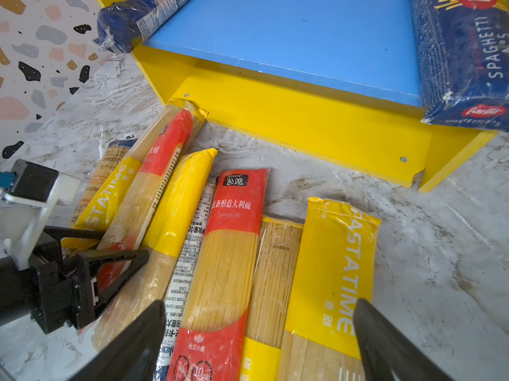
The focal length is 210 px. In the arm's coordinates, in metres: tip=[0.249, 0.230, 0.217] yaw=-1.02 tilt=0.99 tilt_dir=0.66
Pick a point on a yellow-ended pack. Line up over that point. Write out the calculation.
Yellow-ended pack: pixel (335, 264)
Going straight down, the gripper lands at: (281, 315)
Offset right in the image ≈ 0.063 m
Offset up in the image ≈ 0.045 m
Image right, in the arm's axes = (cos(yaw), sin(yaw)) = (cos(-1.02), sin(-1.02)) = (0.523, -0.852)
Image up, in the arm's axes = (-sin(yaw), cos(yaw)) = (0.852, 0.523)
Move = offset right · image right + offset up · image up = 0.063 · (0.523, -0.852) + 0.045 · (0.852, 0.523) = (0.071, -0.030) m
Goal = tip + move = (0.249, 0.230) + (0.071, -0.030) = (0.320, 0.200) m
Distance to move = √(0.071² + (-0.030)²) = 0.077 m
Lined up already (within 0.02 m)? 0.077 ≥ 0.02, so no
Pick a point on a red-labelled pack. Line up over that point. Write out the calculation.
Red-labelled pack: pixel (230, 257)
Going straight down, the gripper lands at: (281, 315)
Offset right in the image ≈ -0.060 m
Offset up in the image ≈ 0.059 m
Image right, in the arm's axes = (cos(yaw), sin(yaw)) = (cos(-1.02), sin(-1.02)) = (0.523, -0.852)
Image up, in the arm's axes = (-sin(yaw), cos(yaw)) = (0.852, 0.523)
Move = offset right · image right + offset up · image up = -0.060 · (0.523, -0.852) + 0.059 · (0.852, 0.523) = (0.019, 0.082) m
Goal = tip + move = (0.249, 0.230) + (0.019, 0.082) = (0.268, 0.312) m
Distance to move = √(0.019² + 0.082²) = 0.084 m
Lined up already (within 0.02 m)? 0.084 ≥ 0.02, so no
